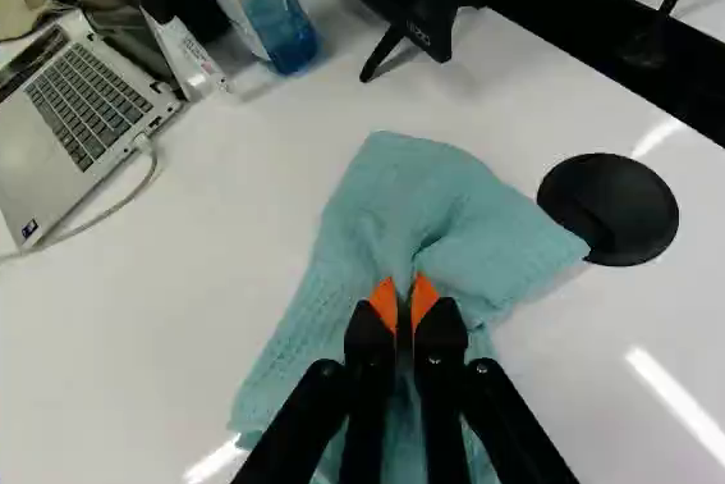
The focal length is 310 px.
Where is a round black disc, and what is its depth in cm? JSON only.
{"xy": [608, 210], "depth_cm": 21.4}
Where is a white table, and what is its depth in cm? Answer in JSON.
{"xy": [147, 341], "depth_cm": 23.7}
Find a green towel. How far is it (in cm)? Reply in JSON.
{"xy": [402, 187], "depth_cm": 23.6}
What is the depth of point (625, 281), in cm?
19.5
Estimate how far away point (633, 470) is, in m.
0.157
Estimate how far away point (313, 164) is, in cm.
28.0
